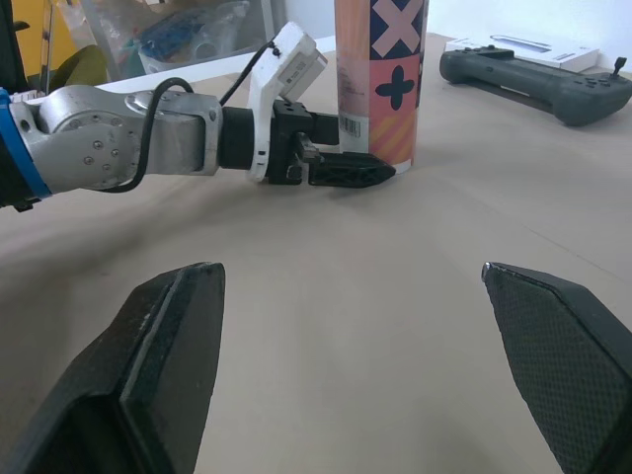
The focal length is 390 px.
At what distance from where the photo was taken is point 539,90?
0.428 meters

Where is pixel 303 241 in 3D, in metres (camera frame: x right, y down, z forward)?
(-0.011, 0.003, 0.281)

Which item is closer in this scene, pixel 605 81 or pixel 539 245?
pixel 539 245

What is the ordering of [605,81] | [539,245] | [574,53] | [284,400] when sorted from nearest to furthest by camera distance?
[284,400] < [539,245] < [605,81] < [574,53]

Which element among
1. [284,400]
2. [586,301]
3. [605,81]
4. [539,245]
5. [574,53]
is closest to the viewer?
[586,301]

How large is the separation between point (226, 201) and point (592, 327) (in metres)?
0.297

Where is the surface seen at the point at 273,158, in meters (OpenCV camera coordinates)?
(-0.037, -0.063, 0.311)

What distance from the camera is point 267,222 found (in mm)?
303

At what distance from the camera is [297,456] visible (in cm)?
15.8

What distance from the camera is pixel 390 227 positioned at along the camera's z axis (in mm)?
289

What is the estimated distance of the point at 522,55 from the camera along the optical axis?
1.845 ft

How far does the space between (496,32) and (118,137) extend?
67.1cm

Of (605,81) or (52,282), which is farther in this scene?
(605,81)

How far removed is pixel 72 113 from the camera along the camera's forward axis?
0.243 m

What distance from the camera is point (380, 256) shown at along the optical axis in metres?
0.262

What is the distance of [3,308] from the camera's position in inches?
9.57

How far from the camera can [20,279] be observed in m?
0.263

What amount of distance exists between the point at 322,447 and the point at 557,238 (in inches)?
8.29

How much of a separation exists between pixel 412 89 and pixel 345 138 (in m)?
0.065

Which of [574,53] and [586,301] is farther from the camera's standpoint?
[574,53]

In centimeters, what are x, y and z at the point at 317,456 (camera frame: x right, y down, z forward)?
(-0.1, 9.0, 15.7)

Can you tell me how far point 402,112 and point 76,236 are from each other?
0.277m
